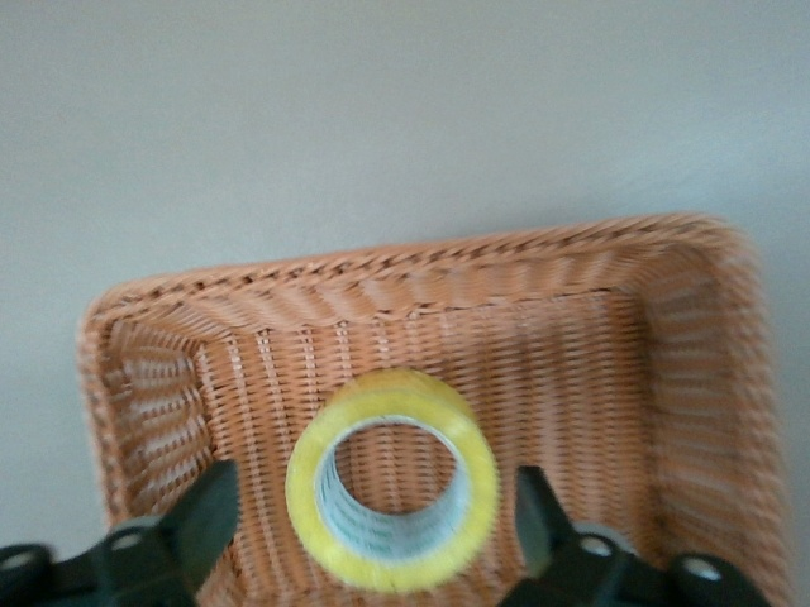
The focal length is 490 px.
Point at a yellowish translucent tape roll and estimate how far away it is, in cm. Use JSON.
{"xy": [375, 550], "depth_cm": 27.1}
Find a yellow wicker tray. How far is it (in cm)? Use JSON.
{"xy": [603, 347], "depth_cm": 29.8}
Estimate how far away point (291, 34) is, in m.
0.298
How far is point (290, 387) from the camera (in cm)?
30.6
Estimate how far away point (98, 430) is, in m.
0.252
